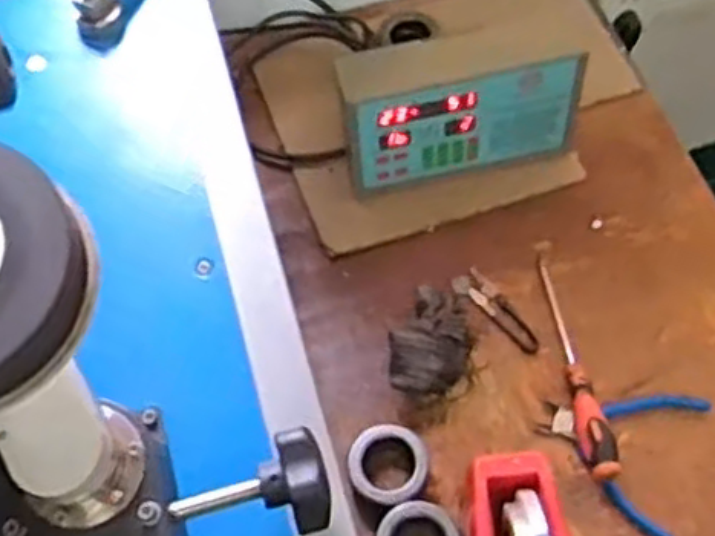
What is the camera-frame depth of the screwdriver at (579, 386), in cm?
86.1
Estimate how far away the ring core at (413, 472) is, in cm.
81.6
